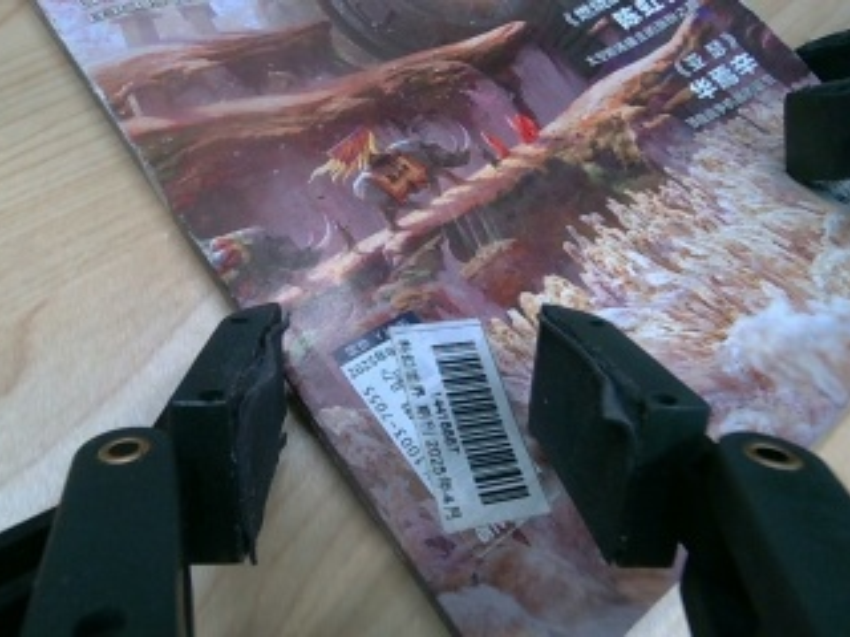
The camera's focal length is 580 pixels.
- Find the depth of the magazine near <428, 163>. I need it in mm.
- Approximately 130 mm.
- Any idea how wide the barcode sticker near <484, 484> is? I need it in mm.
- Approximately 16 mm.
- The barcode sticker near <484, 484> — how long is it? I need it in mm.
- Approximately 33 mm.
